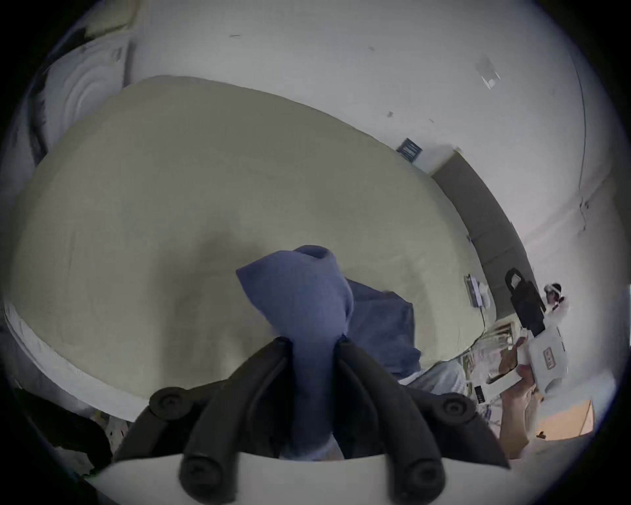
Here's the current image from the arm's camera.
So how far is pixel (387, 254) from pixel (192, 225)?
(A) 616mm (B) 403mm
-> (B)
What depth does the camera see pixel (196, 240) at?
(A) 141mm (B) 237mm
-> (B)
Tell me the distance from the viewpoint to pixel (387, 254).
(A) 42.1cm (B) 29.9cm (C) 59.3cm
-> (A)
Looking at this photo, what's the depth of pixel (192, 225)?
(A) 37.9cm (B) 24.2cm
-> (B)
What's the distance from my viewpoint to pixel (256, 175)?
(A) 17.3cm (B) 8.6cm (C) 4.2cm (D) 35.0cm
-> (D)
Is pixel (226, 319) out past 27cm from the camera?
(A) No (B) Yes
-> (A)
